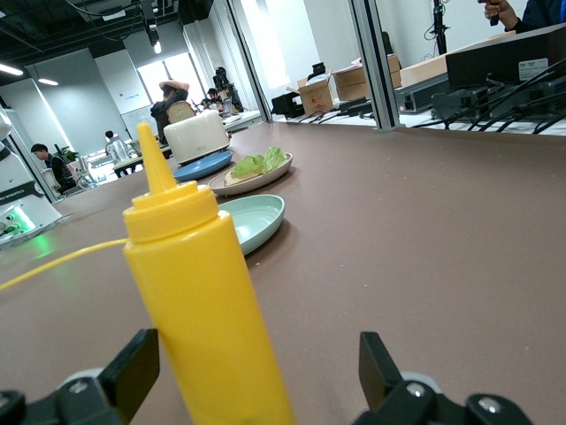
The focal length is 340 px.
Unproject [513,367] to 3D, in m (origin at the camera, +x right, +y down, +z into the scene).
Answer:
(0.124, 0.083, 0.185)

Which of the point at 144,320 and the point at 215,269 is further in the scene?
the point at 144,320

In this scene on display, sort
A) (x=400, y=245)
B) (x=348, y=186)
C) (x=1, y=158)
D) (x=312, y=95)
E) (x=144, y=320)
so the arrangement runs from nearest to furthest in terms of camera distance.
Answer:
(x=400, y=245) < (x=144, y=320) < (x=348, y=186) < (x=1, y=158) < (x=312, y=95)

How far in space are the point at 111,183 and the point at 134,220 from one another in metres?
1.681

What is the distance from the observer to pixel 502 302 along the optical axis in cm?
22.8

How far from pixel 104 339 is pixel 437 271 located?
1.076ft

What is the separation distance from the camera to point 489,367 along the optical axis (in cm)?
18.9

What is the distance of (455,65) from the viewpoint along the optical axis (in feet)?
2.293

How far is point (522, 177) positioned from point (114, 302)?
0.502 metres

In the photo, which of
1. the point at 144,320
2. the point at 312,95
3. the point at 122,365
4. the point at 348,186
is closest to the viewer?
the point at 122,365

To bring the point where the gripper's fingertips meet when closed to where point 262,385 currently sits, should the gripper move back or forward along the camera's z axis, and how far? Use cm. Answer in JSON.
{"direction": "back", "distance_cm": 1.9}

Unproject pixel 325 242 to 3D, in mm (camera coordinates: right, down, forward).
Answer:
(46, 32, 389)

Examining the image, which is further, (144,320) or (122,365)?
(144,320)

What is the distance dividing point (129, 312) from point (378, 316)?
0.924 feet

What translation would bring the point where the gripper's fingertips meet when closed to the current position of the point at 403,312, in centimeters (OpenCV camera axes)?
(9.7, 1.3, 8.5)

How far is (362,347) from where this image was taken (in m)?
0.142

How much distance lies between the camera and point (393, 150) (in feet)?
2.093

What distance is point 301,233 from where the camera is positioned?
0.433m

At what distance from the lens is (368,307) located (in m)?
0.266

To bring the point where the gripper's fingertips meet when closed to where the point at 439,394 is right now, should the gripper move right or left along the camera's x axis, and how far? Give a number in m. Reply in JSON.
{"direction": "right", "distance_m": 0.058}

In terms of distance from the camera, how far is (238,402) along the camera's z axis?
0.138 metres

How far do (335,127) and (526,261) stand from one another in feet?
2.837

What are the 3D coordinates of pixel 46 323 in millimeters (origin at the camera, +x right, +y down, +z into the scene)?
(-303, 139, 430)

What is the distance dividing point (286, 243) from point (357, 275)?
12.7cm

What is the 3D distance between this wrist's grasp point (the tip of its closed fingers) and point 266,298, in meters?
0.161

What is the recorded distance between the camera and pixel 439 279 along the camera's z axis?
0.885ft
